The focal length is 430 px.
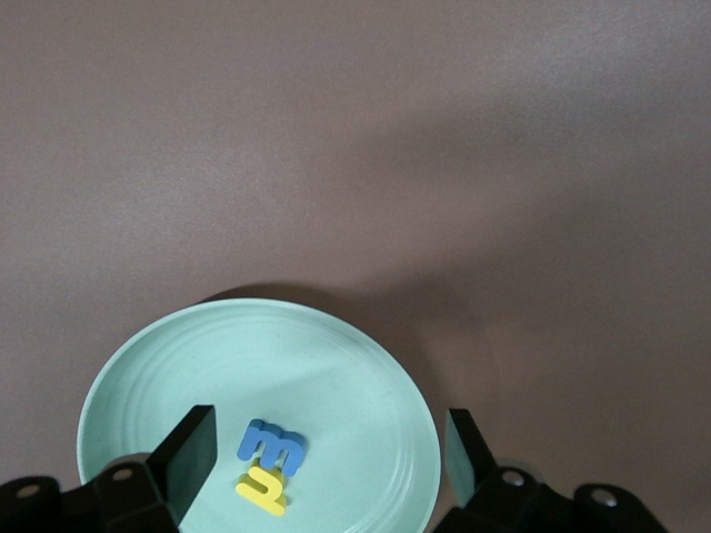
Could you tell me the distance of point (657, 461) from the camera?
264 millimetres

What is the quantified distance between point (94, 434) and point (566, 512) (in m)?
0.240

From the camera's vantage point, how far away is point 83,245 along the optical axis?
0.770 feet

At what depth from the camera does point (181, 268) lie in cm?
23.7

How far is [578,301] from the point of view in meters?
0.241

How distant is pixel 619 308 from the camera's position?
0.795 feet

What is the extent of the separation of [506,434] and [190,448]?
0.197m

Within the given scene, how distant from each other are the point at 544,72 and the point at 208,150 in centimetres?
17.6

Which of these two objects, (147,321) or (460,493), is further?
(147,321)

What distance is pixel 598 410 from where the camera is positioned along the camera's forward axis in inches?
10.10

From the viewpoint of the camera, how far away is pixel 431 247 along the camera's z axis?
23.5 cm

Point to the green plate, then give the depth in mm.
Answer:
(367, 390), 248 mm

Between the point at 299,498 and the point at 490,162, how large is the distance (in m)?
0.228

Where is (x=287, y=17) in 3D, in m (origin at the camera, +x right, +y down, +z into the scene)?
(-0.035, -0.125, 0.210)

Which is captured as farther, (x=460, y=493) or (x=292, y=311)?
(x=292, y=311)

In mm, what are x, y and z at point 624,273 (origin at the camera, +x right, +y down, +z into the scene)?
(148, 1, 238)

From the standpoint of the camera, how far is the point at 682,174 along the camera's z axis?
0.742 feet

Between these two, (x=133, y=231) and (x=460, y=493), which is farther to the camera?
(x=133, y=231)
